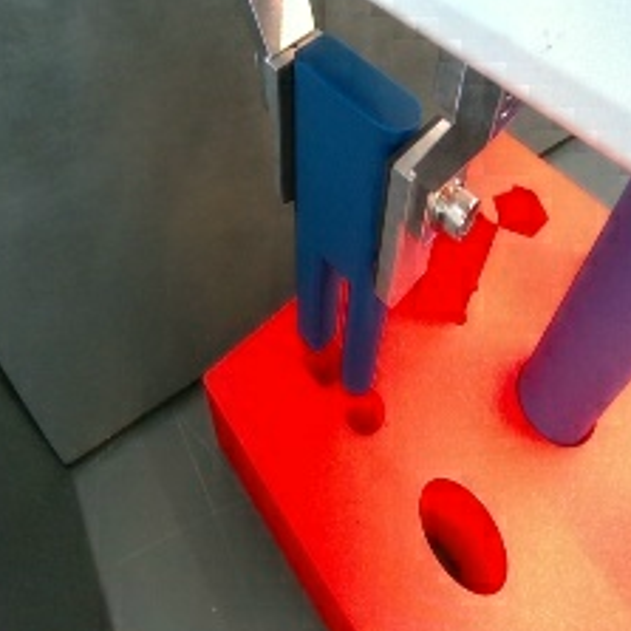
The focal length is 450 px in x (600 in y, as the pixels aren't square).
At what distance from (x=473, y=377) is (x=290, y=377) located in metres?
0.084

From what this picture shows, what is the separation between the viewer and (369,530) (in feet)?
0.554

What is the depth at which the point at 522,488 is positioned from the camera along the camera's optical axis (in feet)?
0.587

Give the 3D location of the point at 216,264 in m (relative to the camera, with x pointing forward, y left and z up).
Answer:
(0.245, 0.055, 0.021)

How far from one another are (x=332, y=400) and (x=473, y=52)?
0.443 feet

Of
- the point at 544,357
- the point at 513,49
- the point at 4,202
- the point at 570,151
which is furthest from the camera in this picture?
the point at 570,151

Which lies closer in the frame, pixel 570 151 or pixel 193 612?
pixel 193 612

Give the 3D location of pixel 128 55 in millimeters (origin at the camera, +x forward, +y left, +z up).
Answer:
(215, 91, 96)

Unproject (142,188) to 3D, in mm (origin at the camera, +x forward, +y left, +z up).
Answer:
(224, 87, 48)

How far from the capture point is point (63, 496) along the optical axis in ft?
0.686

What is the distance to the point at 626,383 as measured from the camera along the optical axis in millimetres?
161

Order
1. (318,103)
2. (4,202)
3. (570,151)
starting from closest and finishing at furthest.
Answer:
(318,103) < (4,202) < (570,151)

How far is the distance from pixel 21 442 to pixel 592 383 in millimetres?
239

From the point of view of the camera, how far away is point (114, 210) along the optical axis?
21.9 cm

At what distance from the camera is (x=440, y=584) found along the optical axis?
16.1 centimetres

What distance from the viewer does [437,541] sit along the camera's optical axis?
20.2 cm

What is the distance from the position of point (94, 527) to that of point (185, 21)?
19.5 centimetres

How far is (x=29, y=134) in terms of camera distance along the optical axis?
20.0 centimetres

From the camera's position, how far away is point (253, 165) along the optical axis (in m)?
0.249

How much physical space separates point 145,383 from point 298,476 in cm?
10.2

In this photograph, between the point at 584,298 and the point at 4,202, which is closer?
the point at 584,298

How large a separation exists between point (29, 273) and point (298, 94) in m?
0.152

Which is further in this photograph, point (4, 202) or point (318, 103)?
point (4, 202)
